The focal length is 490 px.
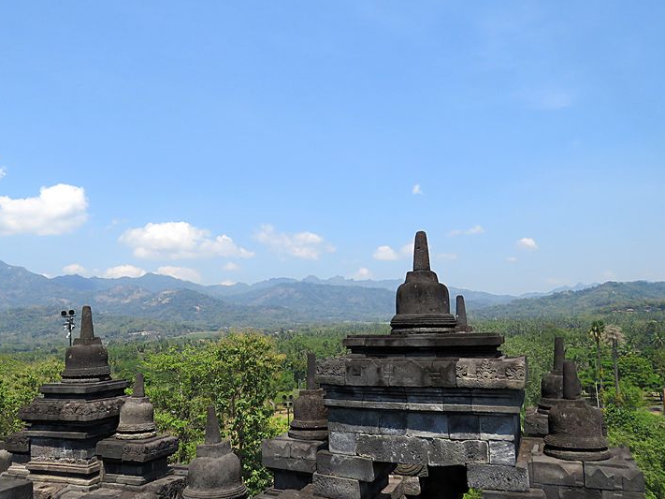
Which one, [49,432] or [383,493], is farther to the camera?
[49,432]

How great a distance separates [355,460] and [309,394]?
175 centimetres

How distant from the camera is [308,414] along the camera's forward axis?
6.97m

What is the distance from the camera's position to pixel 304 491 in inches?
226

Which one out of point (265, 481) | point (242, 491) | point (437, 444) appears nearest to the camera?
point (437, 444)

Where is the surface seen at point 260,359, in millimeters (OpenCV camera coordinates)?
(-4725, 7261, 31554)

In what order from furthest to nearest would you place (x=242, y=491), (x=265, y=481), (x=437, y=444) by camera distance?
(x=265, y=481) → (x=242, y=491) → (x=437, y=444)

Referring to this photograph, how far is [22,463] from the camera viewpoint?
9.26m

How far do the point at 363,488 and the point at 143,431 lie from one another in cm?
460

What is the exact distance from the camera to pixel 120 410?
28.9 ft

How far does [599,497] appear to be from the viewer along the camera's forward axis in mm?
6856

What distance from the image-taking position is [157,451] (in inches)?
319

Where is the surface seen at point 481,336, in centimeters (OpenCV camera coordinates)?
(158, 94, 532)

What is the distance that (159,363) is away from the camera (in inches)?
1240

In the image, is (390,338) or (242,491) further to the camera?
(242,491)

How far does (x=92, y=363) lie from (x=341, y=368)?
19.4ft

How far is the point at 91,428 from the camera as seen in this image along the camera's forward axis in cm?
861

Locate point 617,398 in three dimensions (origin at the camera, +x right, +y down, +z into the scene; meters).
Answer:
(29.30, 15.48, 52.00)

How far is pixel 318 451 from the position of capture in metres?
5.80

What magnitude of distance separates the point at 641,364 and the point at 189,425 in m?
66.8

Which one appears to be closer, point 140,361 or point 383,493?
point 383,493

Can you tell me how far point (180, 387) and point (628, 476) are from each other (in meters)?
28.6

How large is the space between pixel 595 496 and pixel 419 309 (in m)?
3.70
